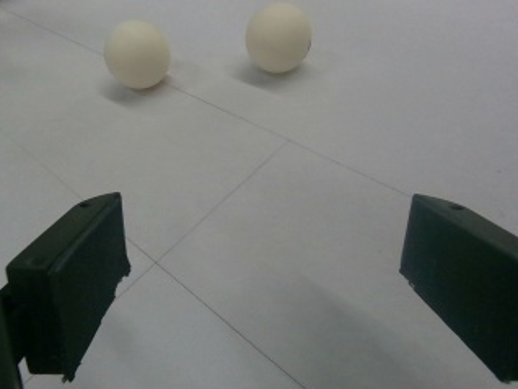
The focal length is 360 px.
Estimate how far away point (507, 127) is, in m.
0.178
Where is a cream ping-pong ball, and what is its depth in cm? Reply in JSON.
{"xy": [136, 46], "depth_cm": 20.2}
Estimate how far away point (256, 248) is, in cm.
14.6
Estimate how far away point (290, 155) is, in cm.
17.8
